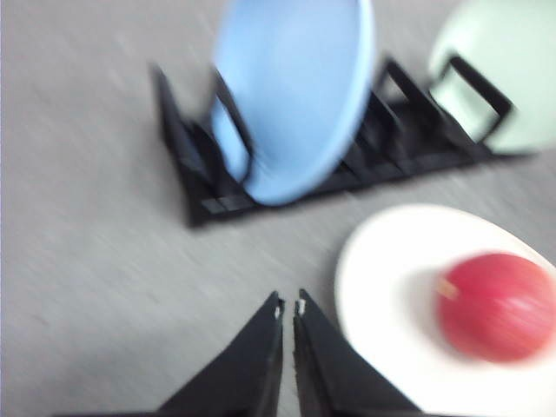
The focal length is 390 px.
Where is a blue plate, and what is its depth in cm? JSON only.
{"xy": [294, 60], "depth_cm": 33.9}
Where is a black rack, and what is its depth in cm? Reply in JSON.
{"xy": [396, 130], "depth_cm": 35.0}
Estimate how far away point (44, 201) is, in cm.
33.5
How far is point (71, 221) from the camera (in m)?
0.326
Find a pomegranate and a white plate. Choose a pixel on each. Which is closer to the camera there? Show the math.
Pomegranate: at (497, 297), depth ≈ 25.1 cm
White plate: at (393, 260), depth ≈ 33.9 cm
Depths: 25.1 < 33.9
Answer: pomegranate
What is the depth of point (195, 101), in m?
0.455
